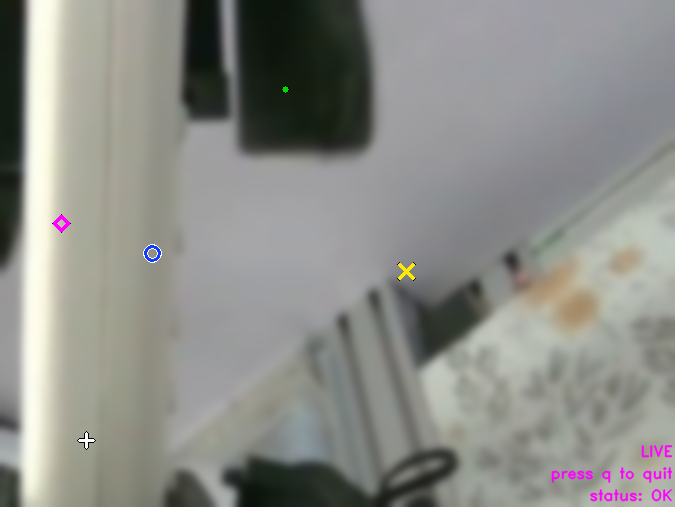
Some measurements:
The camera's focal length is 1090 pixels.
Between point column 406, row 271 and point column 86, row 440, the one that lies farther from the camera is point column 406, row 271.
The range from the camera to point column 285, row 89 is 154 mm.
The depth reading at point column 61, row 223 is 113 mm.
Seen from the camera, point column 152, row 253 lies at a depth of 116 mm.
